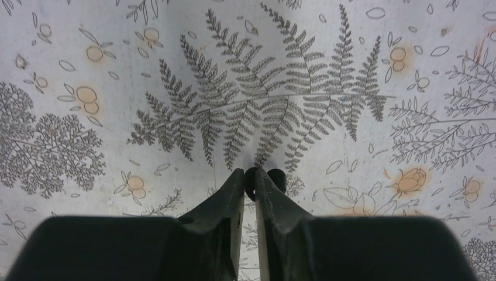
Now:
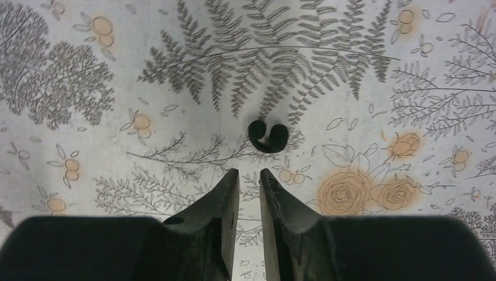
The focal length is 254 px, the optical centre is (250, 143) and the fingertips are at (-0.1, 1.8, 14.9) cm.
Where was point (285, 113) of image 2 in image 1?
[281, 161]
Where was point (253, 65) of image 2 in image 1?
[243, 117]
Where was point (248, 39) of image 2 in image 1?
[235, 93]
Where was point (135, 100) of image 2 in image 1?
[126, 162]
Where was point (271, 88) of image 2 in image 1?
[264, 138]
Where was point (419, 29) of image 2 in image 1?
[413, 65]
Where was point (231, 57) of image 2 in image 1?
[219, 112]
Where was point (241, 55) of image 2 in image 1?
[230, 109]
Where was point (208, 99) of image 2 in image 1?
[200, 155]
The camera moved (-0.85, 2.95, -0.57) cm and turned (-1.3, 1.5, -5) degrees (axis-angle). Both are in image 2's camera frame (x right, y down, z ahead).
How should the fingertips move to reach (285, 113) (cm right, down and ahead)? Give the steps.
Match in image 1: (281, 161)
Lens distortion: small
With the camera's turn undone = (281, 161) rotated by (1.3, -1.5, 5) degrees = (273, 158)
Parallax in y = 158 − 113 = 45 px
Pixels from centre = 158 − 143 = 15 px
Depth = (focal length × move down − pixels from centre × move ahead) / parallax = (254 × 2.95 − 15 × (-0.57)) / 45 = (749.3 − (-8.55)) / 45 = 757.85 / 45 = 16.8 cm
Right of the camera = (x − centre x) × depth / focal length = (285 − 250) × 16.8 / 254 = 2.3 cm
Down from the camera = (y − centre y) × depth / focal length = (113 − 143) × 16.8 / 254 = -2.0 cm
Offset = (right, down, depth) − fingertips = (2.3, -2.0, 16.8) − (-0.1, 1.8, 14.9) = (2.4, -3.8, 1.9) cm
Would the fingertips close on that exact spot? no
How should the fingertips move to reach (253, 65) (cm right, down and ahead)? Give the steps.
Match in image 1: (243, 117)
Lens distortion: small
With the camera's turn undone = (243, 117) rotated by (1.3, -1.5, 5) degrees = (239, 110)
Parallax in y = 110 − 65 = 45 px
Pixels from centre = 110 − 143 = -33 px
Depth = (focal length × move down − pixels from centre × move ahead) / parallax = (254 × 2.95 − (-33) × (-0.57)) / 45 = (749.3 − 18.81) / 45 = 730.49 / 45 = 16.2 cm
Right of the camera = (x − centre x) × depth / focal length = (253 − 250) × 16.2 / 254 = 0.2 cm
Down from the camera = (y − centre y) × depth / focal length = (65 − 143) × 16.2 / 254 = -5.0 cm
Offset = (right, down, depth) − fingertips = (0.2, -5.0, 16.2) − (-0.1, 1.8, 14.9) = (0.3, -6.8, 1.3) cm
Would the fingertips close on that exact spot? no
